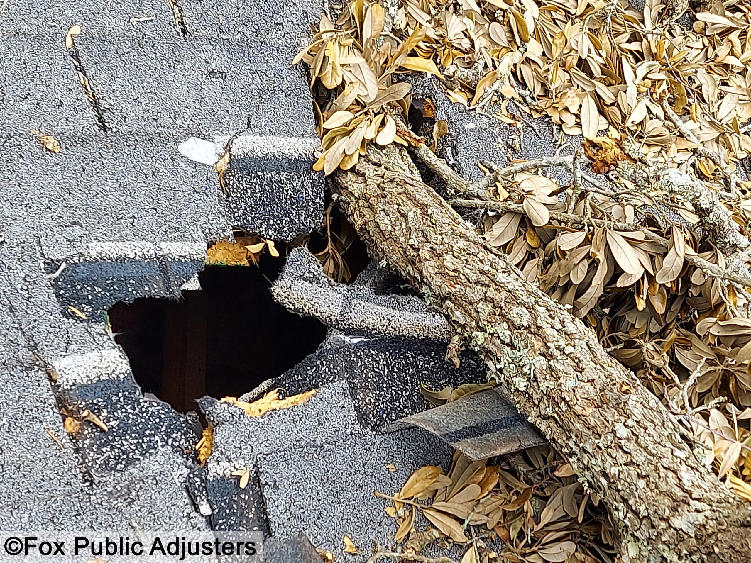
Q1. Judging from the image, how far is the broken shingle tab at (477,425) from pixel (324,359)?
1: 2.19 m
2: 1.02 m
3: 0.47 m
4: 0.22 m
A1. 4

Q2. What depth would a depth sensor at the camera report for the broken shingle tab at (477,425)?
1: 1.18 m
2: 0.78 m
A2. 1

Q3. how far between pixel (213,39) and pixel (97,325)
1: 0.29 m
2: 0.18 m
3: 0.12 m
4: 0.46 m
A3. 4

